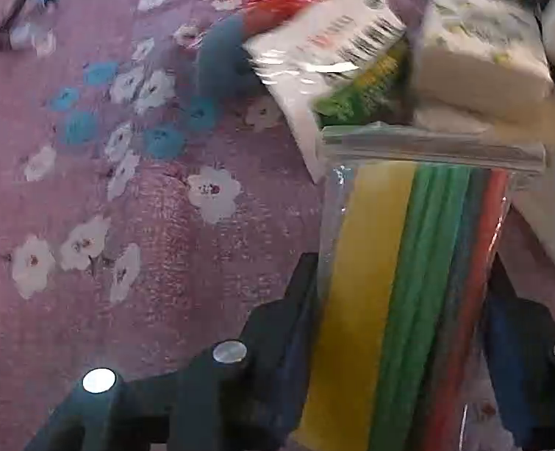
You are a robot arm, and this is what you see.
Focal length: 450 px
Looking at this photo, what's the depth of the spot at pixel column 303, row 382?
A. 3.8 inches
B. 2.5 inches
A.
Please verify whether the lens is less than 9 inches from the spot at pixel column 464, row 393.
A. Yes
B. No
A.
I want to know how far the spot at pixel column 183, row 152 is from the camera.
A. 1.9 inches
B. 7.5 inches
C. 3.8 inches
B.
